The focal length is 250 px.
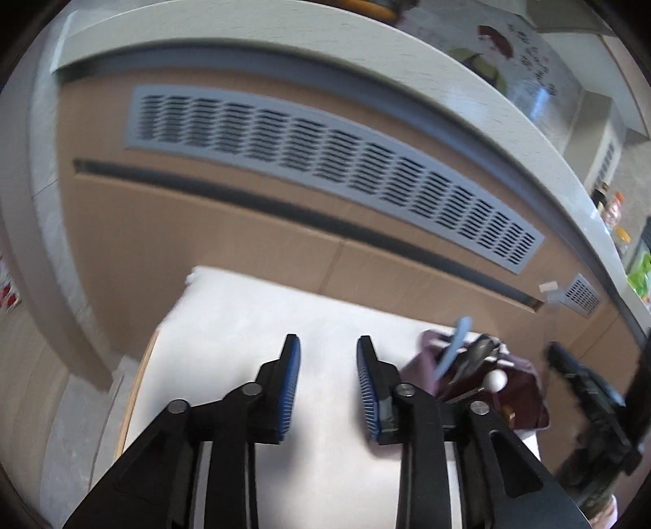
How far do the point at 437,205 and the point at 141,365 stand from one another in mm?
355

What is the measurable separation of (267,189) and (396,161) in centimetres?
13.8

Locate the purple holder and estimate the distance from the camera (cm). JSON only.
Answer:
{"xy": [525, 391], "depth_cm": 20.0}

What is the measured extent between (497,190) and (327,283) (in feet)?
0.83

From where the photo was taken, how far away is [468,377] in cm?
19.6

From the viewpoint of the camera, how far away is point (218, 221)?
0.27 m

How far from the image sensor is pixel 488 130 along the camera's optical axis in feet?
0.58

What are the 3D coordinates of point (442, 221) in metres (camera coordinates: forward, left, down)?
(0.270, -0.139, -0.064)

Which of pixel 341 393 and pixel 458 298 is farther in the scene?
pixel 458 298

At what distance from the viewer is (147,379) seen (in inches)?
6.79

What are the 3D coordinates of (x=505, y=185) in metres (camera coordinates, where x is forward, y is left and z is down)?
(0.234, -0.219, -0.110)

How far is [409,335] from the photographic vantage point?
0.34 m

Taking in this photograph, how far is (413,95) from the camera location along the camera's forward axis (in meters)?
0.18

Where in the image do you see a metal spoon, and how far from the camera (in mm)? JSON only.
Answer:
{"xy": [480, 350], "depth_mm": 174}

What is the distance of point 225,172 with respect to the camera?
0.24 m

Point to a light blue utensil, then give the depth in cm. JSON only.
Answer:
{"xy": [452, 350], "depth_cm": 17.9}

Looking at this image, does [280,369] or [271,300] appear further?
[271,300]

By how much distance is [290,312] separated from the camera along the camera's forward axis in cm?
29.9

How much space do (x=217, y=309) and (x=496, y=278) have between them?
0.39 m

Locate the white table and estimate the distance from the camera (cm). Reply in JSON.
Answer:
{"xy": [244, 326], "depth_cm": 26.0}

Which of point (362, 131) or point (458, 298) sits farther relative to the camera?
point (458, 298)
